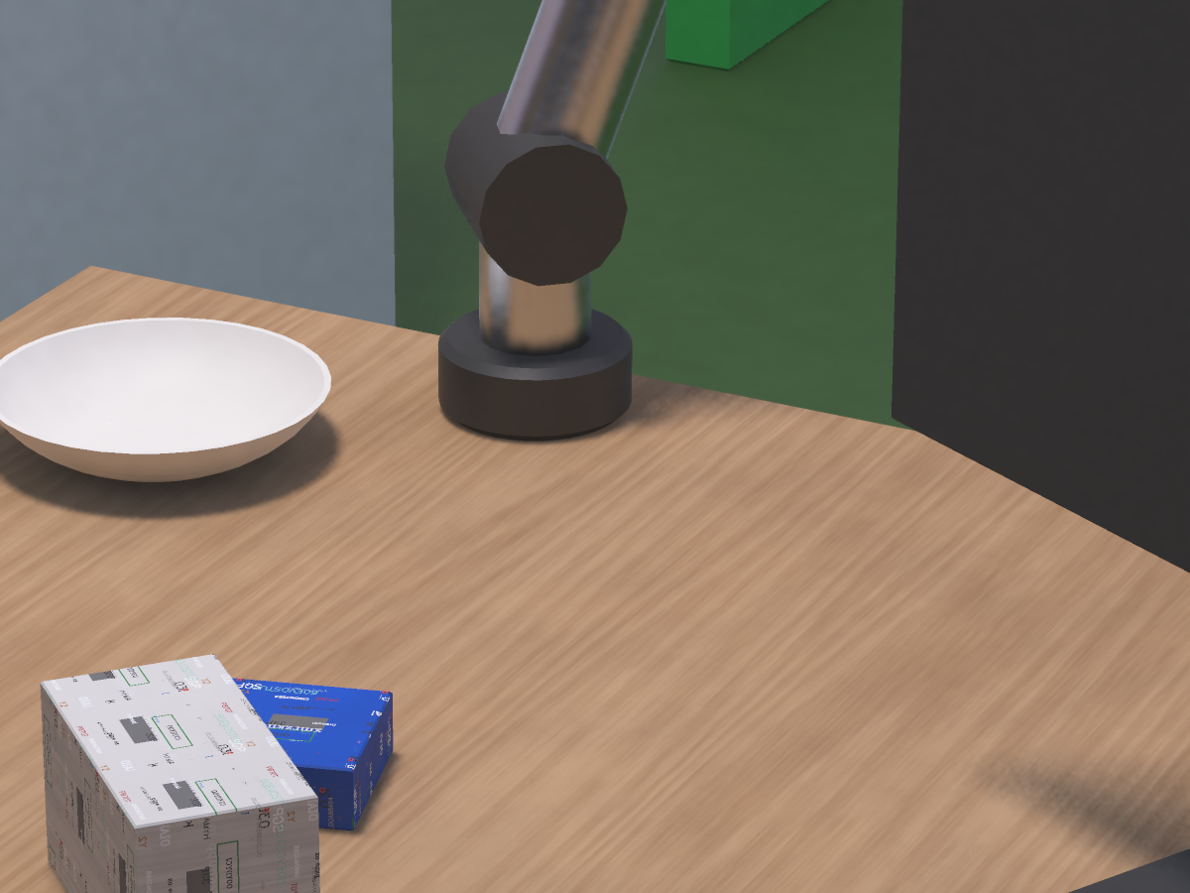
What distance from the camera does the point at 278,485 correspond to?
2330mm

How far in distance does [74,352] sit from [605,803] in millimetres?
459

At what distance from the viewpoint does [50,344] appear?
240.0cm

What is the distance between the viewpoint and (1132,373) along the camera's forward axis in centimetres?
191.2

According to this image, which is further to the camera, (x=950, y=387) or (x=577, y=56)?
(x=577, y=56)

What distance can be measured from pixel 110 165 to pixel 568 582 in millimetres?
1310

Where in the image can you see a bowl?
(160,396)

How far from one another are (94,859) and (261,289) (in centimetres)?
178.7

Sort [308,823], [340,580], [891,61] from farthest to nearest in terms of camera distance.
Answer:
[891,61]
[340,580]
[308,823]

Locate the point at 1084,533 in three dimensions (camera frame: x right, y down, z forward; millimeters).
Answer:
(209, 37, 2287)

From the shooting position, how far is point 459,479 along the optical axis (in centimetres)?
233.6

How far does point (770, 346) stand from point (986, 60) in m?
2.279

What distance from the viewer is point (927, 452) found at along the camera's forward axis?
7.757 ft

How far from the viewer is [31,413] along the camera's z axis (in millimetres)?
2369

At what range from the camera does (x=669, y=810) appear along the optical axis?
205.2cm

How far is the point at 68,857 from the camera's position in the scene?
1.978 meters

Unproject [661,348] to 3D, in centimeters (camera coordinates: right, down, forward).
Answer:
(5.3, -7.7, 421.3)
